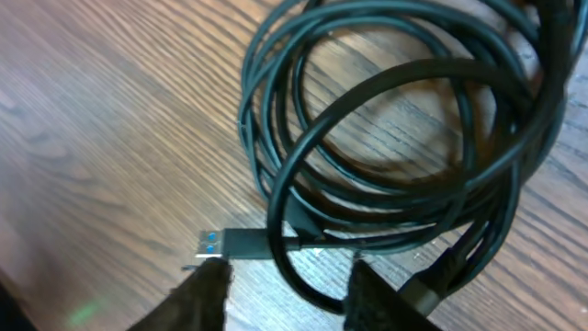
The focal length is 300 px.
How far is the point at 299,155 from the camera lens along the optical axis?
7.6cm

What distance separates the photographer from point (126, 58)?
18.1 cm

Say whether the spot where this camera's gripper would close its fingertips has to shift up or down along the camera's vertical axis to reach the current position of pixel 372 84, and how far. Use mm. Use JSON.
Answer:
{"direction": "up", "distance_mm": 56}

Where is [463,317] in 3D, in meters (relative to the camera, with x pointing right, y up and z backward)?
(0.074, -0.066, -0.127)

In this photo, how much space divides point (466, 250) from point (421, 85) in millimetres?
63

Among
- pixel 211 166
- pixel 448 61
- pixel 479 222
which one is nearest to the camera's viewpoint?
pixel 448 61

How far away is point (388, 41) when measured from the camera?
120 mm

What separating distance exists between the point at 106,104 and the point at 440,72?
0.200 metres

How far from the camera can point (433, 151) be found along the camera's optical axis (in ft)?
0.395

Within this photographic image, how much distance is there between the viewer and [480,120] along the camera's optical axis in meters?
0.112

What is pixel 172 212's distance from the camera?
18.8 cm

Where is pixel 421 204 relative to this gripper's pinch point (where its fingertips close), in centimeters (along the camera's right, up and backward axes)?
(4.4, 2.1, -0.5)

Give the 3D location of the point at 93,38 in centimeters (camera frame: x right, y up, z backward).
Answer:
(-12.7, 8.0, -18.9)

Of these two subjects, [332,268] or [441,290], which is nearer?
[441,290]

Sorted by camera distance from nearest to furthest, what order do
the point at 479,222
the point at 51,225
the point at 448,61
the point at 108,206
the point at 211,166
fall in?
the point at 448,61 < the point at 479,222 < the point at 211,166 < the point at 108,206 < the point at 51,225

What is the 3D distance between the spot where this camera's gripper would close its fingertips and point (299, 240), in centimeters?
3.8

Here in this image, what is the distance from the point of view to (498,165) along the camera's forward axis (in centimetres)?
7.8

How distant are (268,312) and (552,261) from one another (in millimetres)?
135

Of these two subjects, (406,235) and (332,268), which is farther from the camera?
(332,268)

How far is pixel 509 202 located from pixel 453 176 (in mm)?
28

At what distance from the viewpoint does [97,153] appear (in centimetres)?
20.7

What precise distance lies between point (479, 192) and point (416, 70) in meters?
0.050

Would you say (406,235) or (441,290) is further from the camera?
(406,235)

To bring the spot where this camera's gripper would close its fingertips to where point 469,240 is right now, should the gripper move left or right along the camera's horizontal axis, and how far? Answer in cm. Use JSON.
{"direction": "right", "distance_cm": 5.9}

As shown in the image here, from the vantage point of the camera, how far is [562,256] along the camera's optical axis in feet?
0.357

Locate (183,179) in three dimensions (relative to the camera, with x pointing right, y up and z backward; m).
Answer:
(-0.065, -0.010, -0.179)
